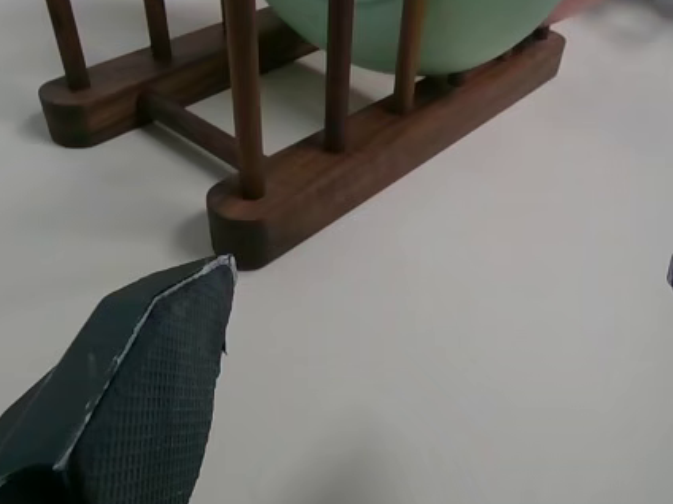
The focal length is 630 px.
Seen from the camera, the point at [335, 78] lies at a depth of 0.215 metres.
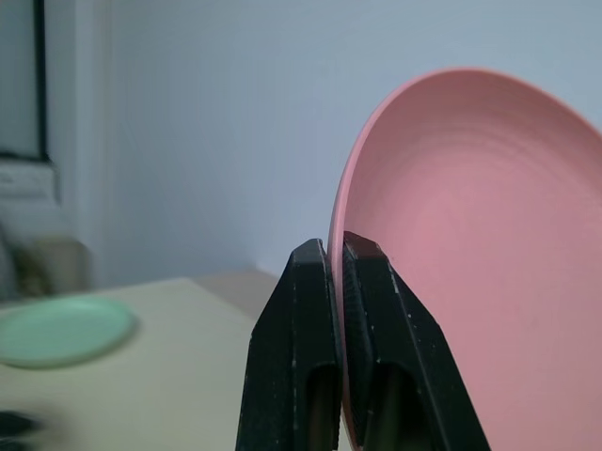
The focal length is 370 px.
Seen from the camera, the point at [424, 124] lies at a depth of 0.134 metres.
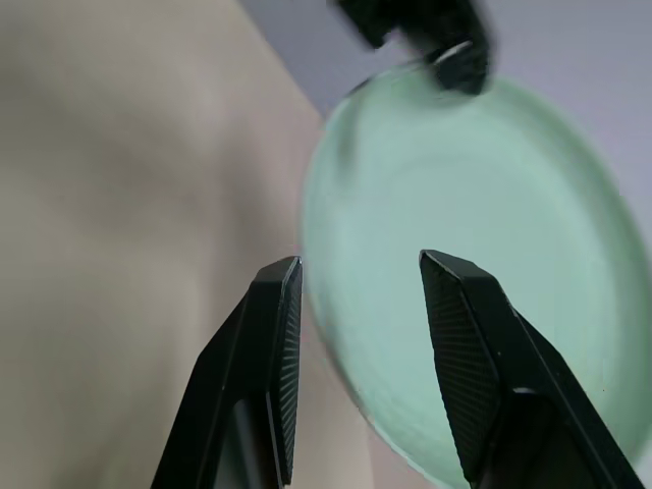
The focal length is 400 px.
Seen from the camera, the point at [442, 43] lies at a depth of 0.168 metres.
